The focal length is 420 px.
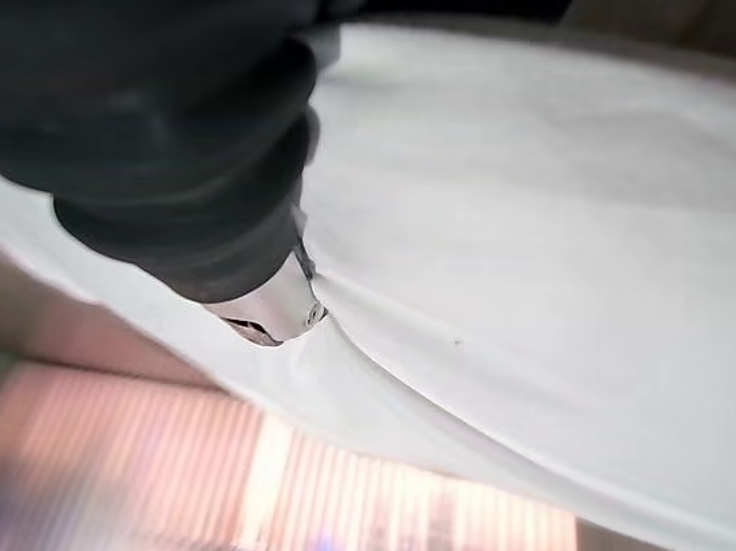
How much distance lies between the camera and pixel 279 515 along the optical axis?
58.50 inches

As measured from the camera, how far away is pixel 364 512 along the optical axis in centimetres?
147.4

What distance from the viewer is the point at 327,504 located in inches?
58.93

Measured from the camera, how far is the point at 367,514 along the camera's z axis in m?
1.471

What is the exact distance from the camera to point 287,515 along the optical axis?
1.484 metres
